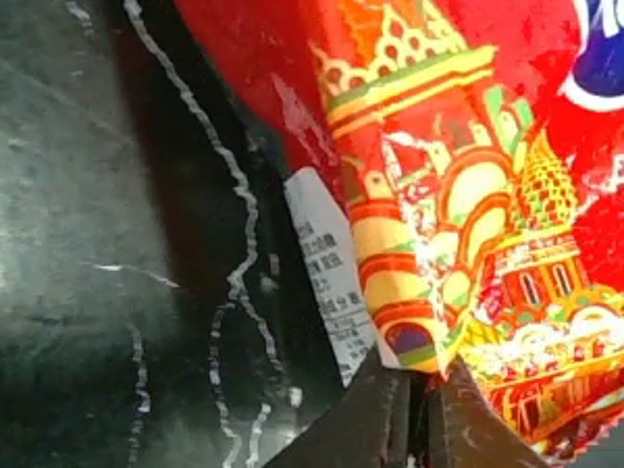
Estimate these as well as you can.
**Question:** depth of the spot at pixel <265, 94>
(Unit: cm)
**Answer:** 13.9

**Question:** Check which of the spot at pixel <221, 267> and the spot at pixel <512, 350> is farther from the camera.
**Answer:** spot at pixel <221, 267>

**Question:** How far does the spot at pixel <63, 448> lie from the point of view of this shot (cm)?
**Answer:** 15.1

